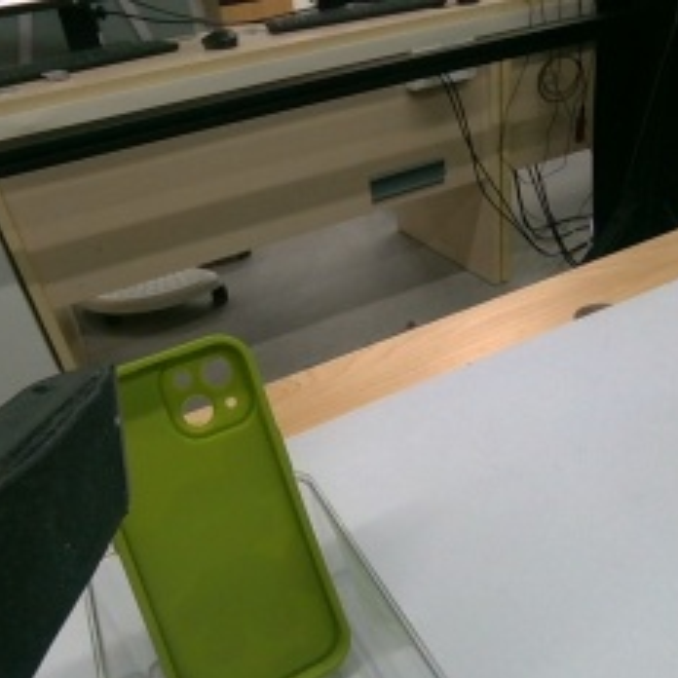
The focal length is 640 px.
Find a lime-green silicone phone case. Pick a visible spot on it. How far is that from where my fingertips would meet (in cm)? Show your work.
Where the fingertips would meet: pixel (403, 392), depth: about 11.4 cm
Lime-green silicone phone case: pixel (217, 545), depth: about 26.7 cm
Forward = object depth - fingertip depth = 26.7 - 11.4 = 15.3 cm
Right of the fingertips: about -6.6 cm
Down from the fingertips: about 7.5 cm
Total distance = sqrt(forward^2 + right^2 + down^2) = sqrt(15.3^2 + (-6.6)^2 + 7.5^2) = 18.3 cm
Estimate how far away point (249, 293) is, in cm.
202.0
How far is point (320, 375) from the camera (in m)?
0.51
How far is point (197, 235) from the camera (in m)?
1.42
